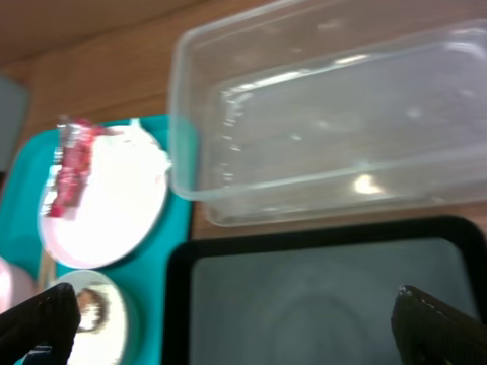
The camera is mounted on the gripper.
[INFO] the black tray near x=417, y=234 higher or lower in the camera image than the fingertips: higher
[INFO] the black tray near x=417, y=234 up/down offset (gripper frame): 90 mm down
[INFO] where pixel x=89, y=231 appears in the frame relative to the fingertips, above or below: above
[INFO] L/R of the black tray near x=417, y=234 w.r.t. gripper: right
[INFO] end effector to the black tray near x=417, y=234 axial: 170 mm
